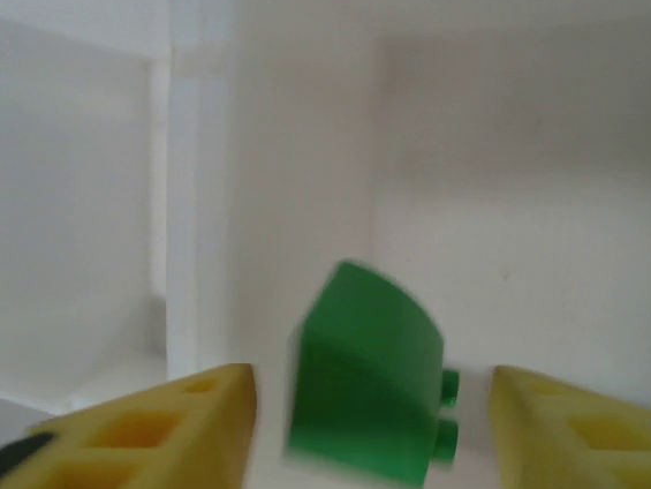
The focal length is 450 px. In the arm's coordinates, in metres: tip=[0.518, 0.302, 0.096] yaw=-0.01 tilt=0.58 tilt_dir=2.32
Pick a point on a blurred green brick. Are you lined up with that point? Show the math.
Blurred green brick: at (366, 376)
Going straight down, the gripper lands at: (373, 386)
Error right in the image ≈ 0.005 m
Error up in the image ≈ 0.008 m
Image right, in the arm's axes = (cos(yaw), sin(yaw)) = (cos(-0.01), sin(-0.01)) = (1.000, -0.010)
Image up, in the arm's axes = (-sin(yaw), cos(yaw)) = (0.010, 1.000)
Move = error right * image right + error up * image up = 0.005 * (1.000, -0.010) + 0.008 * (0.010, 1.000) = (0.005, 0.008) m
Target = tip + move = (0.518, 0.302) + (0.005, 0.008) = (0.523, 0.310) m
Length of the move = sqrt(0.005^2 + 0.008^2) = 0.009 m
Lined up (within 0.02 m)? 0.009 < 0.02, so yes
